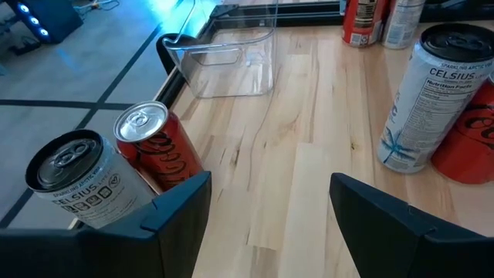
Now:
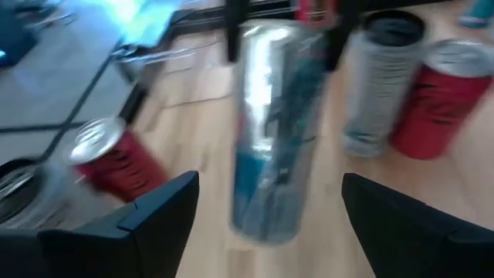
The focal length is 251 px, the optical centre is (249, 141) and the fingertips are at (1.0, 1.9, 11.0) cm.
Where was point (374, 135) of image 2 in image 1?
[417, 151]
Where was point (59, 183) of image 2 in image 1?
[108, 159]
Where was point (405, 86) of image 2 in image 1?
[463, 105]
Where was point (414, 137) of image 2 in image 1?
[461, 159]
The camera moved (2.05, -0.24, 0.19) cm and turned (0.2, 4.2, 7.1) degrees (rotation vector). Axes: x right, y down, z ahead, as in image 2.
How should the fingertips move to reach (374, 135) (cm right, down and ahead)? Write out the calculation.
Match in image 1: (417, 151)
Lens distortion: small
Without the rotation = (417, 151) rotated by (-0.2, -4.2, -7.1) degrees = (392, 133)
Disparity in x = 392 − 374 = 18 px
Pixels from centre = 392 − 249 = 143 px
Depth = (focal length × move right − pixels from centre × move ahead) ÷ disparity = (251 × 2.05 − 143 × 0.19) ÷ 18 = (514.55 − 27.17) ÷ 18 = 487.38 ÷ 18 = 27.1 cm
Right of the camera = (x − centre x) × depth ÷ focal length = (374 − 249) × 27.1 ÷ 251 = 13.5 cm
Down from the camera = (y − centre y) × depth ÷ focal length = (135 − 141) × 27.1 ÷ 251 = -0.6 cm
From the fingertips = (right, down, depth) − fingertips = (13.5, -0.6, 27.1) − (1.0, 1.9, 11.0) = (12.5, -2.5, 16.1) cm
Would the fingertips close on that exact spot? no
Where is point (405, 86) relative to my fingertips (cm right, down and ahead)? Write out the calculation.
Match in image 1: (463, 105)
Lens distortion: small
Without the rotation = (463, 105) rotated by (-0.2, -4.2, -7.1) degrees = (427, 84)
Disparity in x = 427 − 405 = 22 px
Pixels from centre = 427 − 249 = 178 px
Depth = (focal length × move right − pixels from centre × move ahead) ÷ disparity = (251 × 2.05 − 178 × 0.19) ÷ 22 = (514.55 − 33.82) ÷ 22 = 480.73 ÷ 22 = 21.9 cm
Right of the camera ≈ 13.8 cm
Down from the camera ≈ -4.8 cm
From the fingertips = (right, down, depth) − fingertips = (13.8, -4.8, 21.9) − (1.0, 1.9, 11.0) = (12.8, -6.7, 10.9) cm
Would the fingertips close on that exact spot? no
